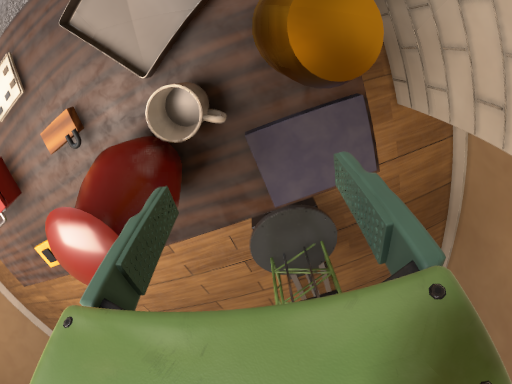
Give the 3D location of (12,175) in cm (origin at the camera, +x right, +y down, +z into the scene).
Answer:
(-74.7, -5.1, 45.5)

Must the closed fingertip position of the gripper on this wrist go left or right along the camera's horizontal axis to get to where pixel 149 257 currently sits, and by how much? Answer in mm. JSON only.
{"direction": "left", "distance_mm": 51}

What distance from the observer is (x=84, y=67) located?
1.168 feet

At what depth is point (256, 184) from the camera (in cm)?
50.9

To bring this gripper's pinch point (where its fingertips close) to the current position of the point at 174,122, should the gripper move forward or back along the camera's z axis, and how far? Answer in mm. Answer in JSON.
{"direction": "forward", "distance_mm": 282}

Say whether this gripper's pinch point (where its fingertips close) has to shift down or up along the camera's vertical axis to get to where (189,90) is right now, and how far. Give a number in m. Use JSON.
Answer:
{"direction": "up", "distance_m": 0.147}

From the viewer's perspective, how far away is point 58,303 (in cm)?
208.6

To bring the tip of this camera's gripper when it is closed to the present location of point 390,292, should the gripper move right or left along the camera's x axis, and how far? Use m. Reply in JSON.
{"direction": "right", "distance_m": 0.031}

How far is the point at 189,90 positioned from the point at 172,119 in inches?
4.69

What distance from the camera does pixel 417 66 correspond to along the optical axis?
0.808 m

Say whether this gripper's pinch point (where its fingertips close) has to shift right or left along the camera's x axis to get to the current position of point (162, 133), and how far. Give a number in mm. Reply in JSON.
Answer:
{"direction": "left", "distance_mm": 152}

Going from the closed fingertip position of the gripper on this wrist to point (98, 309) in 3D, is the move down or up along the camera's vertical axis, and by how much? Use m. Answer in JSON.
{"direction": "down", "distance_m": 0.037}

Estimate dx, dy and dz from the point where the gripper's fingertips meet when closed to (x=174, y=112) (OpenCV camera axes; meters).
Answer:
(-0.152, -0.147, 0.272)

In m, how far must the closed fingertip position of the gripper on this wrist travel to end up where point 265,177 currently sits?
0.326

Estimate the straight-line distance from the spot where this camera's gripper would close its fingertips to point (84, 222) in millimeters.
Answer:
196

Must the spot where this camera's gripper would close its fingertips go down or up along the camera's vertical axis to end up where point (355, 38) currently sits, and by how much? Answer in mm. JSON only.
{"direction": "up", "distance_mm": 185}

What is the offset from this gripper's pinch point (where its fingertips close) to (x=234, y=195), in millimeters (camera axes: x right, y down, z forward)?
(-44, 12, 374)

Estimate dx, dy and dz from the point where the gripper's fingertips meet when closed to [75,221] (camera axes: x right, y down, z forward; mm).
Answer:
(-193, 36, 60)

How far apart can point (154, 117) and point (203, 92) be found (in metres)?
0.097

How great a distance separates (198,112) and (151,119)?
9.9 cm
